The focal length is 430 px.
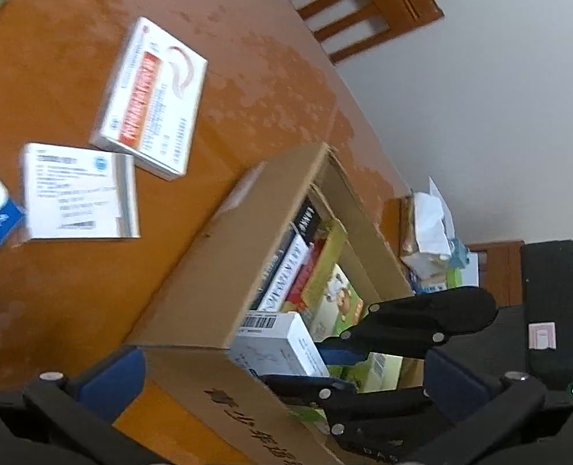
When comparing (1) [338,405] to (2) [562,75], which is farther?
(2) [562,75]

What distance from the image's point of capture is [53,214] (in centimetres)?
24.5

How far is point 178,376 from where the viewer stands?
280mm

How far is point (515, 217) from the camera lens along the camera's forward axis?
1519mm

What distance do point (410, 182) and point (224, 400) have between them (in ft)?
4.592

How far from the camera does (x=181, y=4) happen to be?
406 millimetres

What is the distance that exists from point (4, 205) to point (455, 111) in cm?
133.4

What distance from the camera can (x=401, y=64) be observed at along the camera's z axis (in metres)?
1.202

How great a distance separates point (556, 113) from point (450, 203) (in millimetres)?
563

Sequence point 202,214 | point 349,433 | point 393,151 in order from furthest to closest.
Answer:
point 393,151 > point 202,214 > point 349,433

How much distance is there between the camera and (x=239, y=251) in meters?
0.297

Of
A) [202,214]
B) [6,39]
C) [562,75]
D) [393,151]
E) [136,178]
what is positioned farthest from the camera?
[393,151]

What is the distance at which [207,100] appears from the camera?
41.4cm

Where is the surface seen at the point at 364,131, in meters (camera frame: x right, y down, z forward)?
(0.134, -0.176, 0.724)

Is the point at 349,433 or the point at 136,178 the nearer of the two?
the point at 349,433

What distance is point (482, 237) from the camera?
1.662 metres

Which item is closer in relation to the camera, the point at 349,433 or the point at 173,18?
the point at 349,433

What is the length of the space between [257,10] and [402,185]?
46.2cm

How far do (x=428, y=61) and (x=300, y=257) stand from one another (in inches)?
41.05

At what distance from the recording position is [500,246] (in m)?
1.558

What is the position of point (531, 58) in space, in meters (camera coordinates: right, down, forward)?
(0.725, -0.523, 1.048)

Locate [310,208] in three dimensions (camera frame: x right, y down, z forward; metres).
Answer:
(0.023, -0.024, 0.412)

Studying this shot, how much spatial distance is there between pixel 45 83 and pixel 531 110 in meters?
1.352
